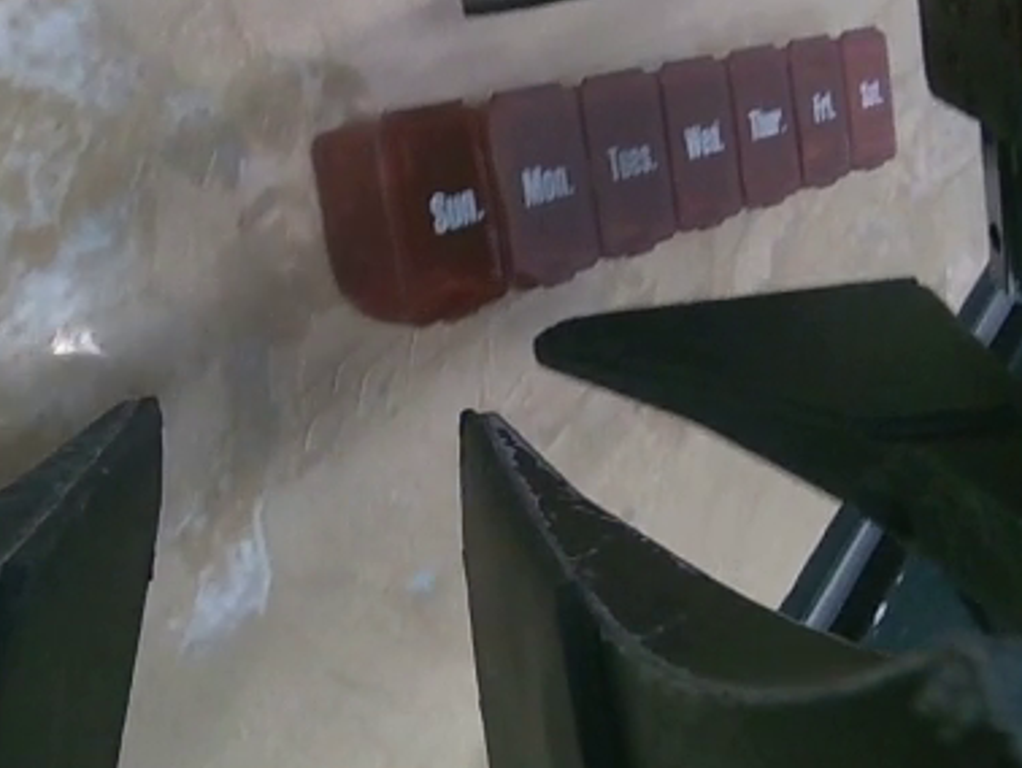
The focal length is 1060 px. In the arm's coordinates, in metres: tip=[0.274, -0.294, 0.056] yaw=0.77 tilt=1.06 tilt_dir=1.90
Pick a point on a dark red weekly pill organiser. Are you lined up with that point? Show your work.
Dark red weekly pill organiser: pixel (460, 204)
Where the gripper would land if it went straight down: (159, 419)
Error right in the picture: about 0.049 m
Error up in the picture: about 0.039 m
Picture right, in the arm's axes = (cos(yaw), sin(yaw)) = (cos(0.77), sin(0.77)) = (0.718, 0.696)
Picture up, in the arm's axes = (-sin(yaw), cos(yaw)) = (-0.696, 0.718)
Move = error right * picture right + error up * picture up = 0.049 * (0.718, 0.696) + 0.039 * (-0.696, 0.718) = (0.008, 0.062) m
New position = tip + move = (0.274, -0.294) + (0.008, 0.062) = (0.282, -0.232) m
Distance to move = sqrt(0.008^2 + 0.062^2) = 0.063 m
Lined up (within 0.02 m)? 0.063 >= 0.02, so no
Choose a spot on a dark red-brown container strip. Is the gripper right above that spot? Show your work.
Dark red-brown container strip: pixel (544, 190)
Where the gripper would land if it went straight down: (159, 419)
Error right in the picture: about 0.073 m
Error up in the picture: about 0.044 m
Picture right, in the arm's axes = (cos(yaw), sin(yaw)) = (cos(0.77), sin(0.77)) = (0.718, 0.696)
Picture up, in the arm's axes = (-sin(yaw), cos(yaw)) = (-0.696, 0.718)
Move = error right * picture right + error up * picture up = 0.073 * (0.718, 0.696) + 0.044 * (-0.696, 0.718) = (0.022, 0.082) m
New position = tip + move = (0.274, -0.294) + (0.022, 0.082) = (0.296, -0.212) m
Distance to move = sqrt(0.022^2 + 0.082^2) = 0.085 m
Lined up (within 0.02 m)? 0.085 >= 0.02, so no
